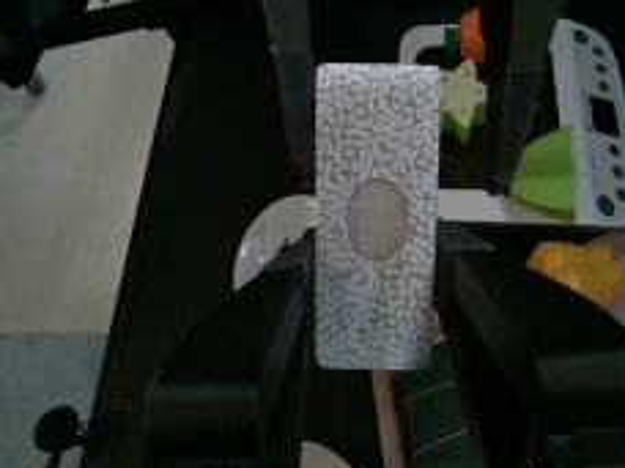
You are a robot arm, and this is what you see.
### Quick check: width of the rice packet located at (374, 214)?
1.3 inches

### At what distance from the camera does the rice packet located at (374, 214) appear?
4.8 inches

